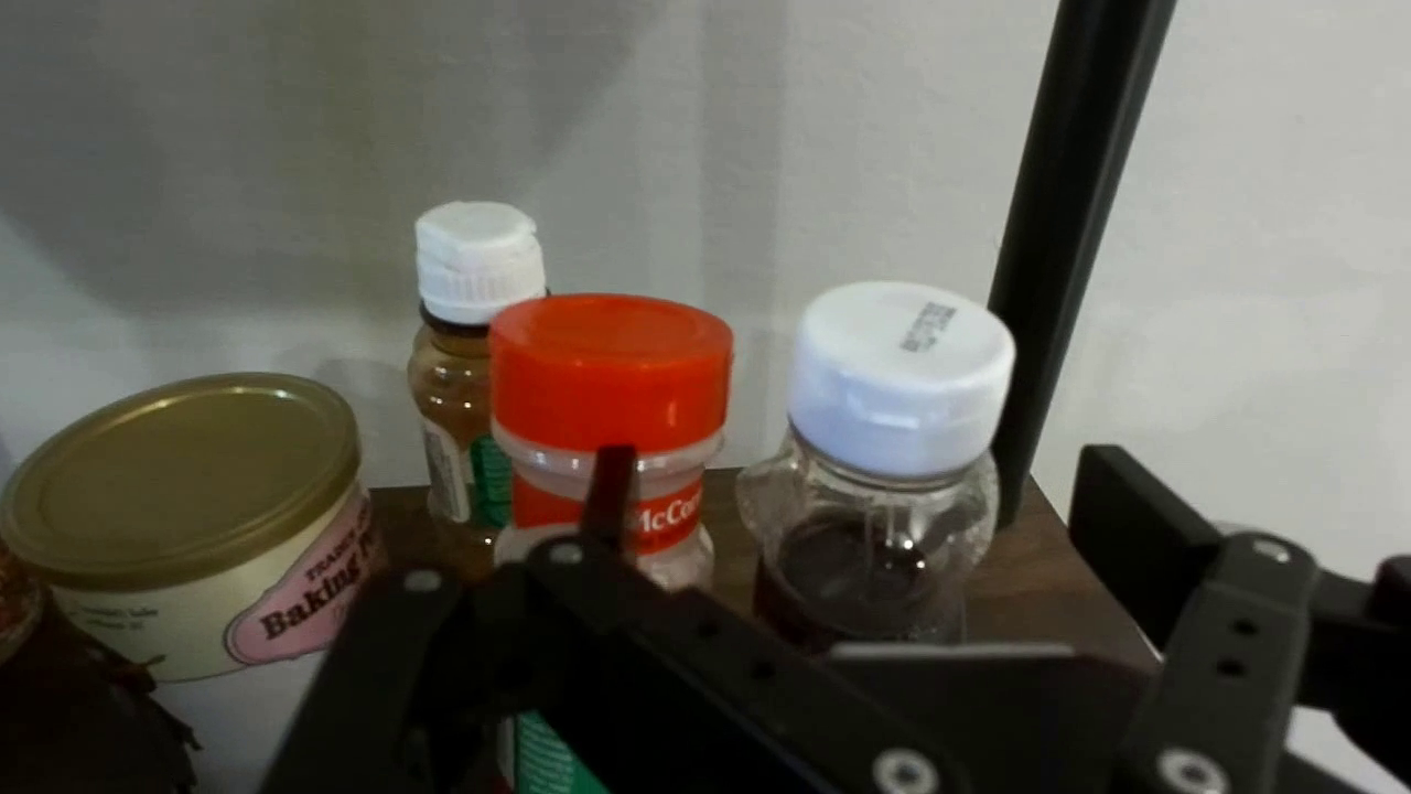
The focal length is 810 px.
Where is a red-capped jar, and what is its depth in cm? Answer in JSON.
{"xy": [610, 362], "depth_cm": 15.1}
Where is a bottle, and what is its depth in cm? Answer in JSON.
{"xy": [869, 505], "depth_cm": 14.9}
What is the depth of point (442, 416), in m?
0.200
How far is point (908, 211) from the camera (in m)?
0.407
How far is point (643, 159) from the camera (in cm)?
37.9
